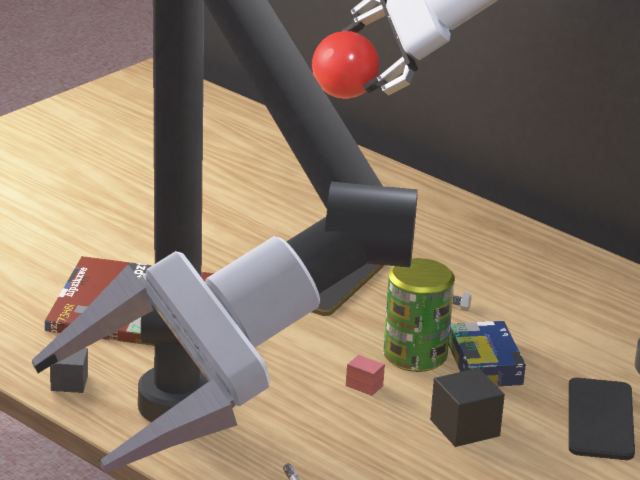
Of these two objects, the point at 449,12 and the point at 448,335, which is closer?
the point at 448,335

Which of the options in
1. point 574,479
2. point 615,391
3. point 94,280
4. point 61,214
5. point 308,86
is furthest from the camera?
point 61,214

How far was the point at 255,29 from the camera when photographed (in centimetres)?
173.7

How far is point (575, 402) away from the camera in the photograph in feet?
7.31

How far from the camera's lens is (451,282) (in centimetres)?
224.8

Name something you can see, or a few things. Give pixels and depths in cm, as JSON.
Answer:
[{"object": "can", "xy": [418, 315], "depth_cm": 224.3}, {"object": "block", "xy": [365, 375], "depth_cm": 222.8}]

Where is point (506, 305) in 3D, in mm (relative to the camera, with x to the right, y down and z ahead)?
(223, 78, 2422)

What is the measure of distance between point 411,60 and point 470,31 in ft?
0.67

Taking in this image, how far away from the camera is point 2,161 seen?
8.815 feet

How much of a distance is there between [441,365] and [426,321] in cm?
7.5

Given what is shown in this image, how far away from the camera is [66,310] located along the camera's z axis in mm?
2336

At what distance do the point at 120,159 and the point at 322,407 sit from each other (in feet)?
2.09

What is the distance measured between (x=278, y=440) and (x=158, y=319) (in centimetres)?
18.5

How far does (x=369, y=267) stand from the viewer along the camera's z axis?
97.22 inches

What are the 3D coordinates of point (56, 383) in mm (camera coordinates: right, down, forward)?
(-287, 156, 2208)

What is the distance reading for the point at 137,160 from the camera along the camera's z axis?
270.9 cm

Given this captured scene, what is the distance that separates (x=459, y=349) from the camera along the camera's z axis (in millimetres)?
2284
